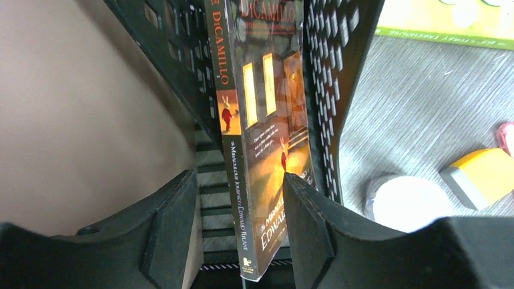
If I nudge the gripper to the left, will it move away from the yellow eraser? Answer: Yes
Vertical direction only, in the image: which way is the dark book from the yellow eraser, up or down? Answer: Up
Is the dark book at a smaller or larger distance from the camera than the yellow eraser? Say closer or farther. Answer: Closer
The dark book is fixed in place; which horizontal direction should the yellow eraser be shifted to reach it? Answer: Left
